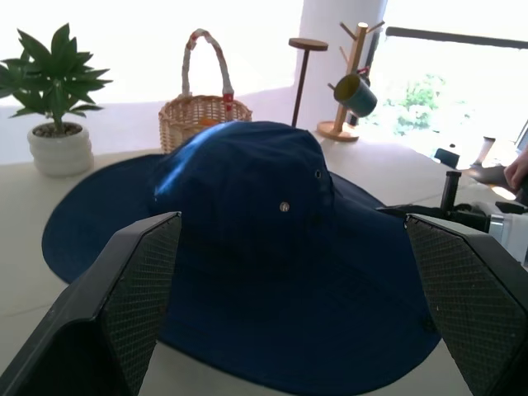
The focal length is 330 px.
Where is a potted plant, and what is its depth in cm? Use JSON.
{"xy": [52, 82], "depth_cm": 48.5}
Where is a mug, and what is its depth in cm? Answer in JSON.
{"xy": [352, 92], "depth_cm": 77.9}
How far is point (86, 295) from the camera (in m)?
0.060
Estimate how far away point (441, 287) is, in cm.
8.4
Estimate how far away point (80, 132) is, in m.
0.585
